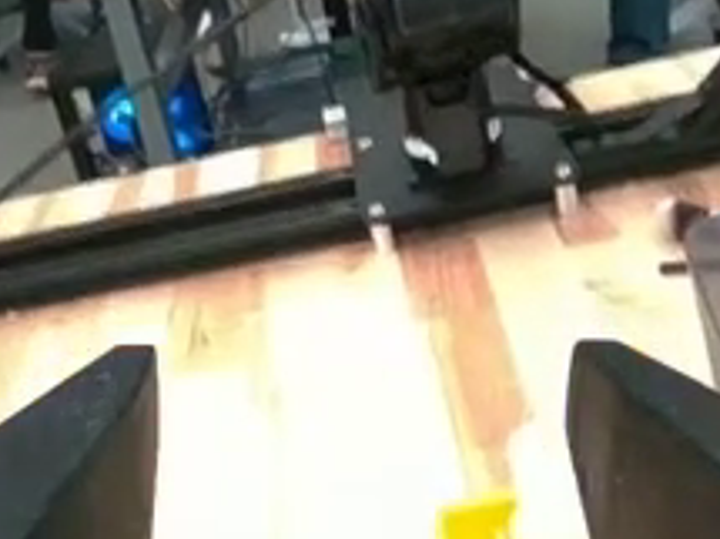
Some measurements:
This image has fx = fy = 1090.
Please estimate how far pixel <420, 15> lies from pixel <453, 155>.
A. 2.4 inches
B. 3.9 inches
B
Give me the range from the camera to pixel <249, 453>.
A. 37.3 inches
B. 72.4 inches
C. 140.6 inches
D. 19.2 inches
D
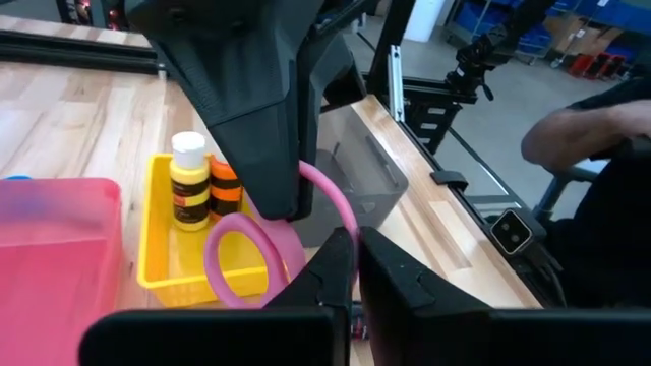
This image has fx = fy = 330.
Please estimate how far pixel <545, 28> lies from pixel <581, 82>.
A. 20.1 inches
B. 57.7 inches
C. 34.0 inches
C
Give me the range from the camera to pixel <581, 82>.
A. 166.1 inches
B. 90.4 inches
A
